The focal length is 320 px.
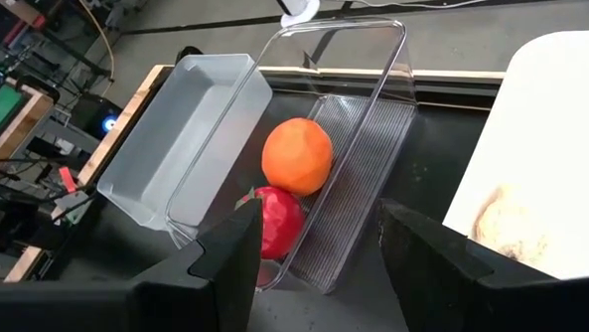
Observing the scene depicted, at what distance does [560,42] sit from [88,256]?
25.88 inches

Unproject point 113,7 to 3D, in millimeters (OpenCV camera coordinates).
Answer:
(-2383, -2090, 4209)

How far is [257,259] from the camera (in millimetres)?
93

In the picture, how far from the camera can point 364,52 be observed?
0.323 metres

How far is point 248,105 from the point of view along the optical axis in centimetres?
44.0

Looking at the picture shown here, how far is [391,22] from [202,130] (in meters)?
0.355

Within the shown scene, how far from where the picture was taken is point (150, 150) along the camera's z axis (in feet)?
1.724

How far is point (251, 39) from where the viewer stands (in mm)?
2346

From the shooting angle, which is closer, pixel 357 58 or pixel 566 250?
pixel 566 250

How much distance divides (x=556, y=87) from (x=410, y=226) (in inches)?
7.67

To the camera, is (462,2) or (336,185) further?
(462,2)

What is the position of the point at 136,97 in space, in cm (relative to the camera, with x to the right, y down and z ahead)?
(-35.8, -15.5, 73.1)

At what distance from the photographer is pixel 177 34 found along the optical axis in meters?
3.222

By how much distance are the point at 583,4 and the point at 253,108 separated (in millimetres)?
1444

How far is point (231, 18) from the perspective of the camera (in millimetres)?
2707

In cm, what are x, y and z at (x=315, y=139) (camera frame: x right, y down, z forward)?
(2.0, -2.5, 30.8)

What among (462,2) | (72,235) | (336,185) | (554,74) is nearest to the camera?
(554,74)

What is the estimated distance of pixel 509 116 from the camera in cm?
20.1

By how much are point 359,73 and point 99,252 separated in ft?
1.616

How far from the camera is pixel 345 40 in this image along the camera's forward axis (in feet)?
1.046

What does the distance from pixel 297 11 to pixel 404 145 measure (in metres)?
2.026

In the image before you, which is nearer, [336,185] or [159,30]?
[336,185]

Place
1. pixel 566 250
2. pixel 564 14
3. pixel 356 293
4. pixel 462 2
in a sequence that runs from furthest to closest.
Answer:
pixel 462 2
pixel 564 14
pixel 356 293
pixel 566 250
